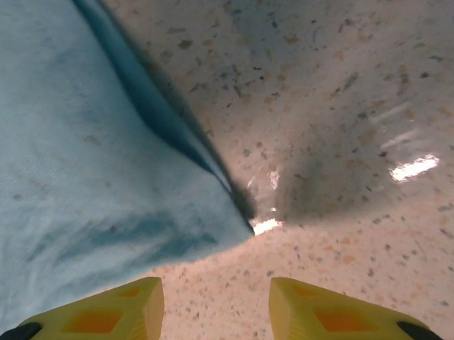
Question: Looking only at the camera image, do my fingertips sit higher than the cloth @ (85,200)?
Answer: No

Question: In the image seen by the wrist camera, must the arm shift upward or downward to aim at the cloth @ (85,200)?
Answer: Up

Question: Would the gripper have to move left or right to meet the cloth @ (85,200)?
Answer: Left

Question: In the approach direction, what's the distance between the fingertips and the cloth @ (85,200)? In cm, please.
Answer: 3.4 centimeters

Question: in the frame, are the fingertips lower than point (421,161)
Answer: Yes

